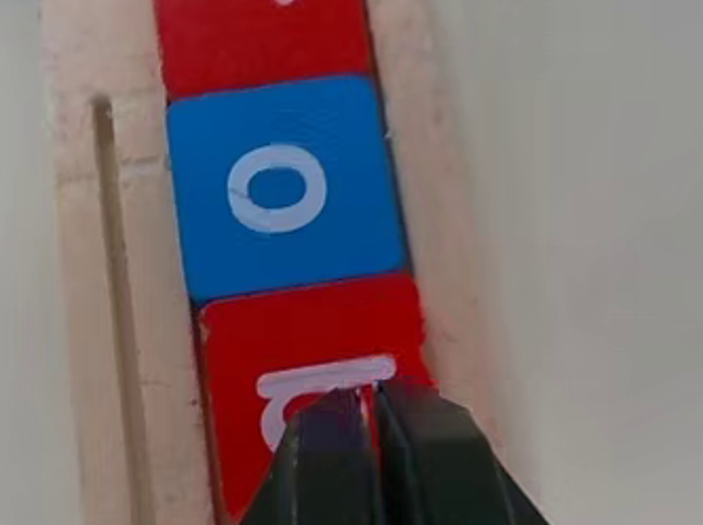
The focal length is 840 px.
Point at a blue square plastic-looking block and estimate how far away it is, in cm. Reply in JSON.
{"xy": [283, 178], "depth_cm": 11.9}
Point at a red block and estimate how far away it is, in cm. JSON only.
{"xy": [260, 7], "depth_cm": 12.4}
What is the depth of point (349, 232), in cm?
11.7
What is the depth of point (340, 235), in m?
0.117
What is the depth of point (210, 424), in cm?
11.5
